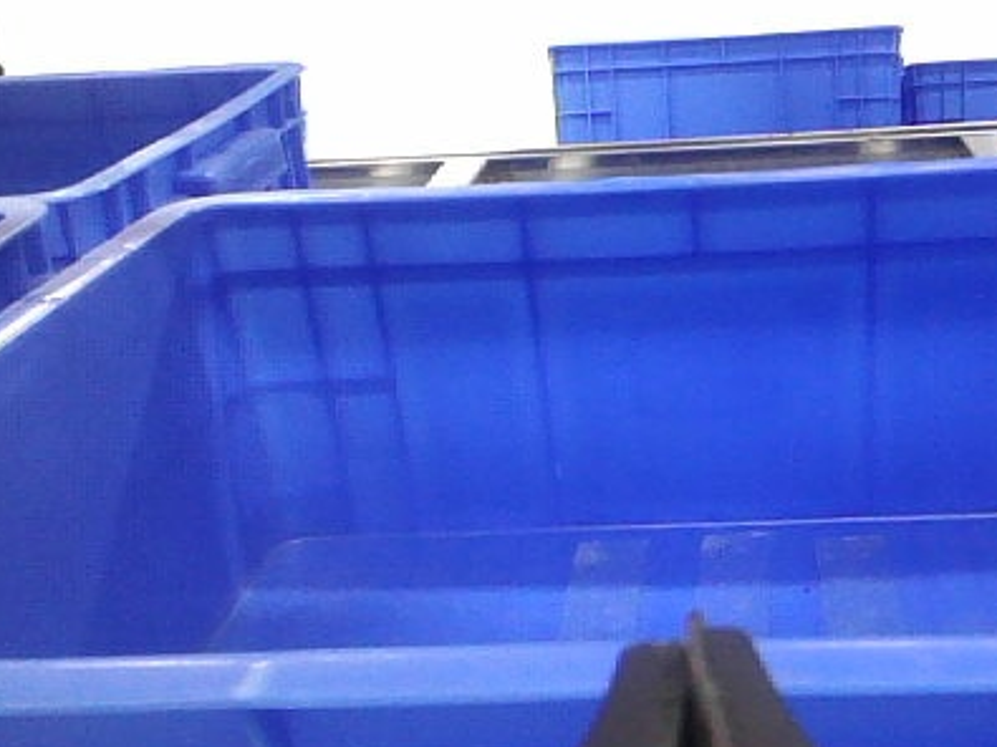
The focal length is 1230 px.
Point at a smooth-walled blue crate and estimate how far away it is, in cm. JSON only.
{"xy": [791, 79], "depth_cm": 140.7}
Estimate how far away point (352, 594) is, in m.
0.511
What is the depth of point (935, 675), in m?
0.201
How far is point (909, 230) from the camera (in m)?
0.483
